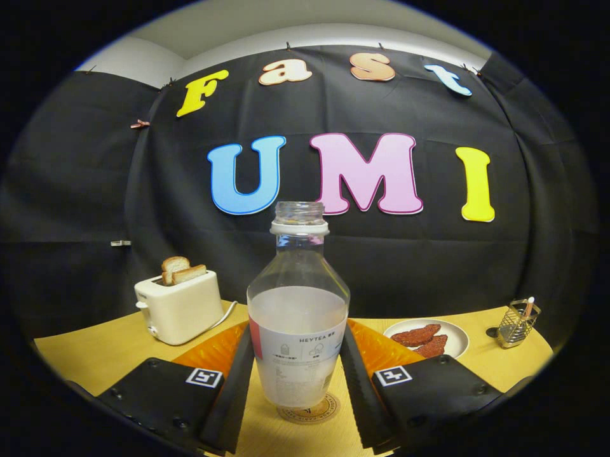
> Which sits in front relative to the camera, the white plate @ x=456, y=339 or the orange ribbed mat @ x=210, y=352?
The orange ribbed mat
> Give me the depth of the spot at pixel x=284, y=136.
Roughly 25.9 inches
> checking depth order, the cream toaster @ x=181, y=308 or the spot at pixel x=261, y=294 nearer the camera?
The spot at pixel x=261, y=294
> Depth estimate for the spot at pixel x=408, y=146, please.
Roughly 22.4 inches
> how far away is the spot at pixel x=343, y=348 from the camera in this shot
Roughly 4.2 inches
> Check whether the distance from the camera to the spot at pixel x=311, y=335 is below 6 inches. Write 1 for yes and 0 for no.
1
> What's the straight distance from the spot at pixel x=261, y=294 over to the spot at pixel x=408, y=146?
Roughly 26.9 inches
> distance from camera to the spot at pixel x=201, y=230?
Roughly 29.2 inches
